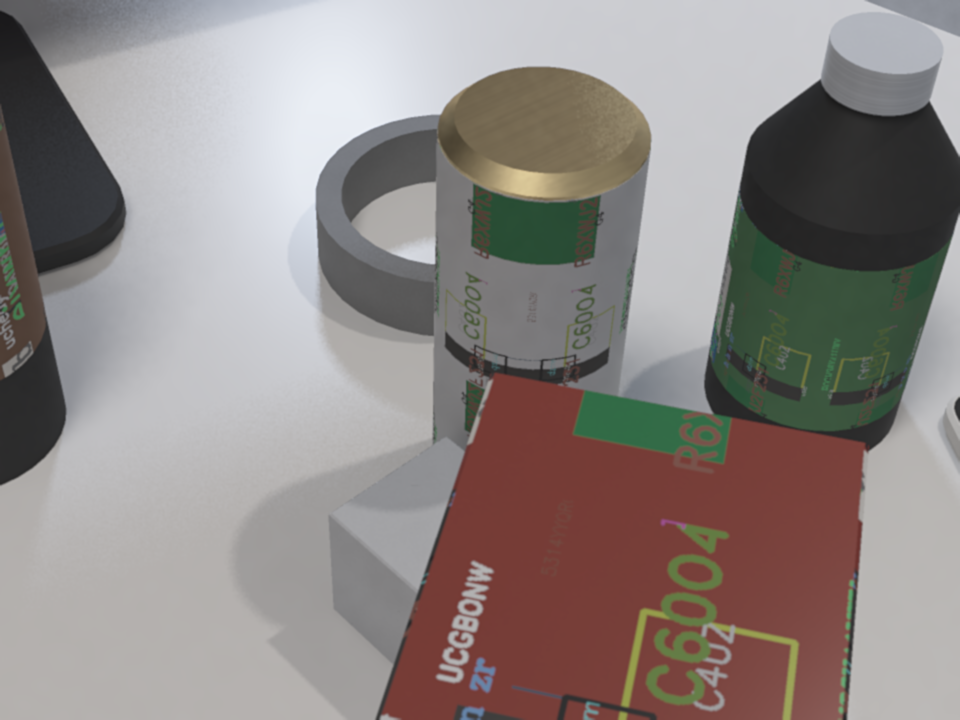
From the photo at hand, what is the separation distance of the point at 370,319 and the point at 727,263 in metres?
0.13

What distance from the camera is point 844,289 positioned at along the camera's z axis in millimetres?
435

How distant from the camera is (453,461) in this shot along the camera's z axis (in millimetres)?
424

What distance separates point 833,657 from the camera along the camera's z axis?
0.715 feet

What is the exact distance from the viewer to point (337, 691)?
1.377 feet

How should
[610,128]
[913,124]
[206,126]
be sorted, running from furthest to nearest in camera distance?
[206,126] > [913,124] > [610,128]

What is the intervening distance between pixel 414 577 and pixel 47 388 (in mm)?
142

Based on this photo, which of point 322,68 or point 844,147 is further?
point 322,68

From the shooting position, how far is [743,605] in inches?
8.81

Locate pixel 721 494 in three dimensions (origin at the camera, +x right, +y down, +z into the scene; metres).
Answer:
(0.037, 0.021, 0.239)

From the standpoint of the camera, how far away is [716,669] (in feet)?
0.71

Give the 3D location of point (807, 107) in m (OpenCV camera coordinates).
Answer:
(0.090, -0.069, 0.428)

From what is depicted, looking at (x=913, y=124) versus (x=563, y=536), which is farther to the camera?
(x=913, y=124)

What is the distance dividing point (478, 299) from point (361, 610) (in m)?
0.09

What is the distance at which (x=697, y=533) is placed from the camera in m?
0.23

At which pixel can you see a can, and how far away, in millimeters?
(534, 236), 375 millimeters

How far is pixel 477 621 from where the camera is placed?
220mm

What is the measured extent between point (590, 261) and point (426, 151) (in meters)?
0.20
